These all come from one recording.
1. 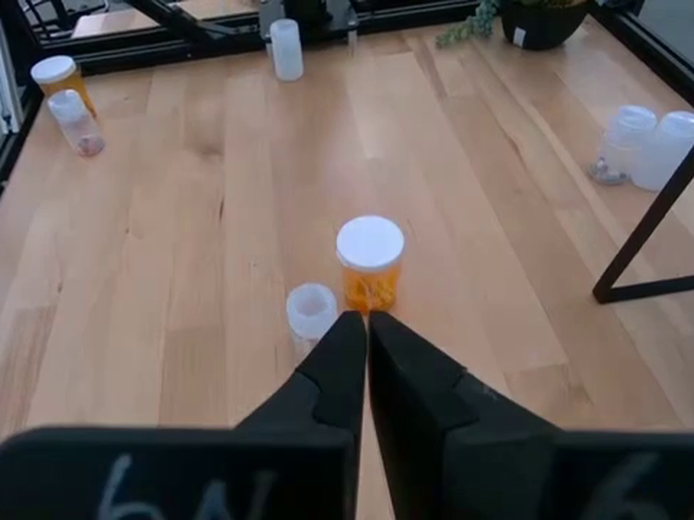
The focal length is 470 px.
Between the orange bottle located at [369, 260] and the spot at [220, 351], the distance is 13.2 cm.
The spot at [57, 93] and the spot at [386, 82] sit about 35.8 cm from each other.
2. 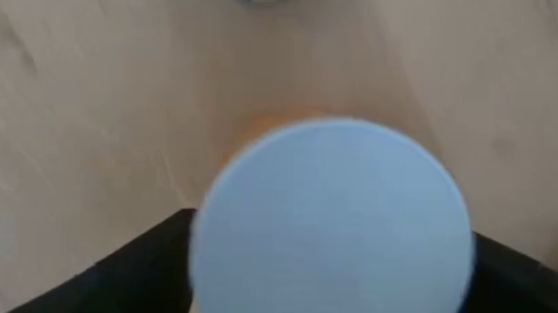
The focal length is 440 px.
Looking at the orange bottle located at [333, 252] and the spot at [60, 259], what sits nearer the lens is the orange bottle located at [333, 252].
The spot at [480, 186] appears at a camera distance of 13.5 cm.
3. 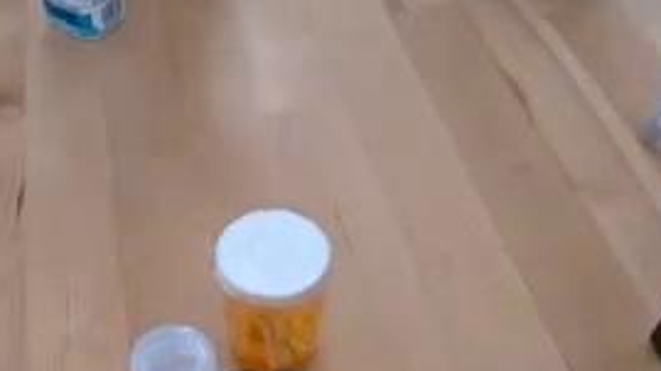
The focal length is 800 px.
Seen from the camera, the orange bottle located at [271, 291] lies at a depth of 30.0 cm.
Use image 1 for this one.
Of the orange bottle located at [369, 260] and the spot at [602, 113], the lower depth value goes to the orange bottle located at [369, 260].
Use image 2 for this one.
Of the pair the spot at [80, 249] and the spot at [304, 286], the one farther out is the spot at [80, 249].
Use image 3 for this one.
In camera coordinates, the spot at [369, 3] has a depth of 55.8 cm.
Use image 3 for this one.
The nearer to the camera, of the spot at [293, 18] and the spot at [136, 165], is the spot at [136, 165].
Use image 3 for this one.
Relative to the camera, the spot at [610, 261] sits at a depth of 40.8 cm.
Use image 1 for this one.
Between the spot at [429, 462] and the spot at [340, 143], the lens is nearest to the spot at [429, 462].
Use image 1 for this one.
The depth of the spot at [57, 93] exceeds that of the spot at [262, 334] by 10.7 cm.
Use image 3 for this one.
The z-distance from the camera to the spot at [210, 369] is 28.5 cm.
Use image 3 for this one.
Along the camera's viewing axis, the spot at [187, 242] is 40.2 cm out.
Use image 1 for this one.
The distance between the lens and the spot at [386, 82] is 54.9 cm.
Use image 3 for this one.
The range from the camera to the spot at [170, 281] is 38.3 cm.
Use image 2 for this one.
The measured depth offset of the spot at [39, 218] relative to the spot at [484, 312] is 5.2 cm.
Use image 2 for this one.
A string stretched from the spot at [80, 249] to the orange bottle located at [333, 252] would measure 9.5 cm.
